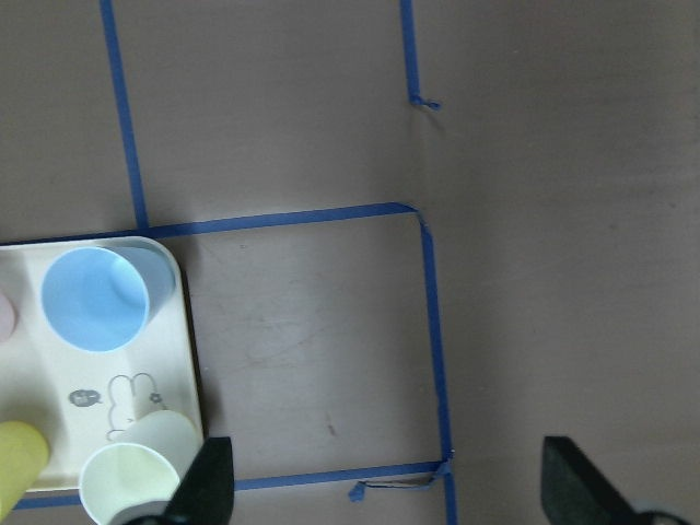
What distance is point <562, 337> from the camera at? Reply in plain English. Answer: About 45.0 cm from the camera.
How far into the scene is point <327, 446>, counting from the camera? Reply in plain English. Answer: I'd say 46.2 cm.
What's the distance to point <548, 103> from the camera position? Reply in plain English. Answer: I'd estimate 42.0 cm.
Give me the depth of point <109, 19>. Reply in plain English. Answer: Depth: 40.6 cm.
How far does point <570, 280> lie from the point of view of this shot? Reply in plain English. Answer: 44.2 cm or so.
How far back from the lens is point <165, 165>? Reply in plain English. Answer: Estimated at 42.4 cm.
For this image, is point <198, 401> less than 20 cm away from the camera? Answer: nope
